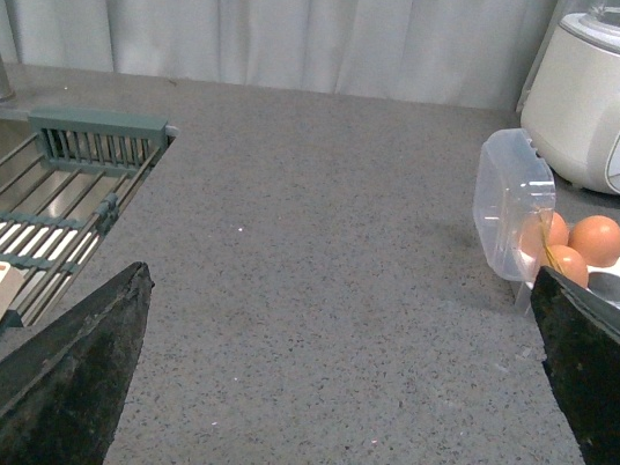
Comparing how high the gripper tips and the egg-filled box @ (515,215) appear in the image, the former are lower.
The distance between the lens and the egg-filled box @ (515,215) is 0.320 meters.
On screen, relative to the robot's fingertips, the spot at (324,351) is lower.
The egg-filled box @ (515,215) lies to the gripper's right.
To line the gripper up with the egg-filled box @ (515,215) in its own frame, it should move 0.145 meters to the right and 0.103 meters down.
